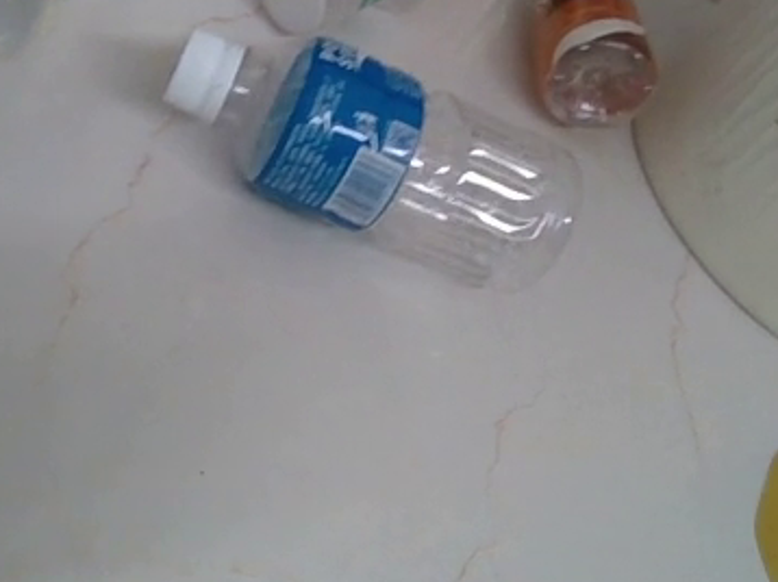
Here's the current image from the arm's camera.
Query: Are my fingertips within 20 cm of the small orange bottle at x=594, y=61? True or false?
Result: false
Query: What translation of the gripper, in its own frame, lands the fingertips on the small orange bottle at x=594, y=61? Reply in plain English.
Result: The fingertips will meet the small orange bottle at x=594, y=61 after a gripper-frame move of 13 cm to the right, 6 cm down and 34 cm forward.
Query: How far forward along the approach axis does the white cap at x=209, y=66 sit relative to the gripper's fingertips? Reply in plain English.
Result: Measured along the approach axis, the fingertips are short of the white cap at x=209, y=66 by 22 cm.
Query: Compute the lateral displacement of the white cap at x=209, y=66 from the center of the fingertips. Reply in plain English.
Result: For the fingers to line up with the white cap at x=209, y=66, the hand should shift 4 cm to the left.
